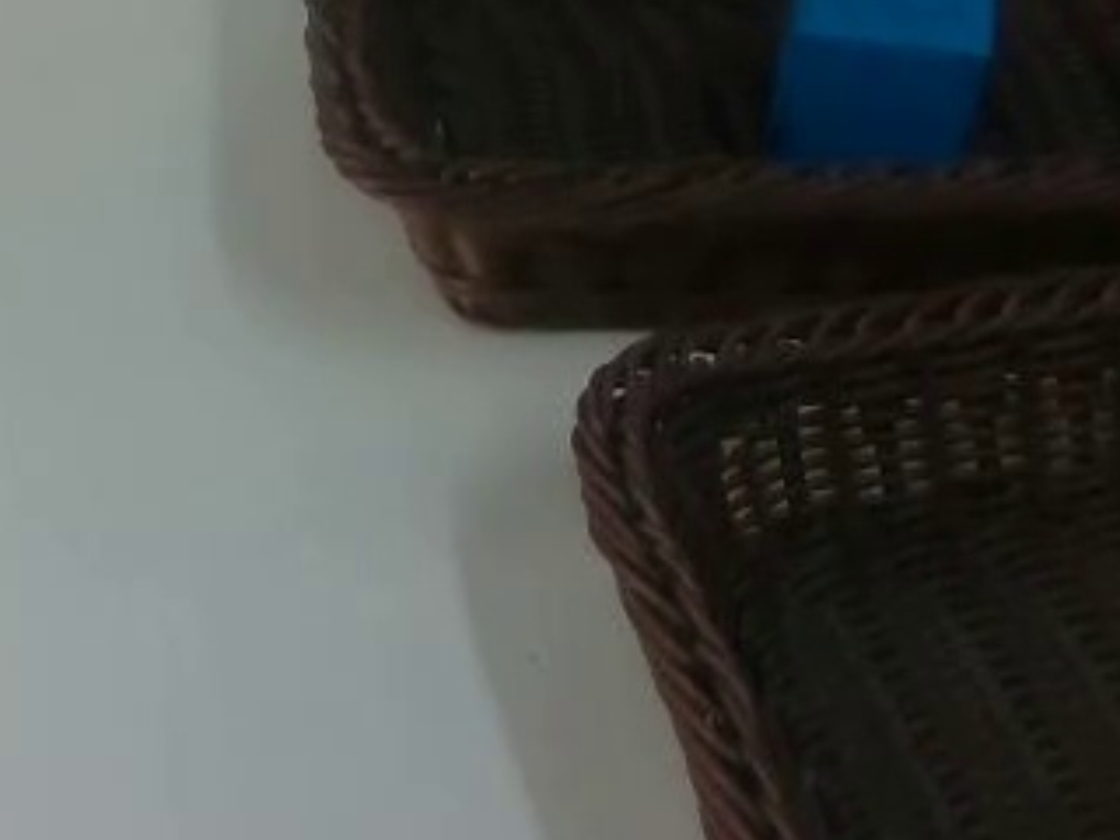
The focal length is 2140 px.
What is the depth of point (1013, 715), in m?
0.476
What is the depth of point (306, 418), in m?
0.556
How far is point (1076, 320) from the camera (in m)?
0.493
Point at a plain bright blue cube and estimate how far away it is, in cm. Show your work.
Location: (887, 50)
Edges: (785, 36), (987, 58)
Span in the image = sqrt((987 - 785)^2 + (58 - 36)^2) = 203 px
True span ≈ 5.0 cm
Depth = focal length * true span / span in the image = 2140 * 5.0 / 203 = 52.7 cm
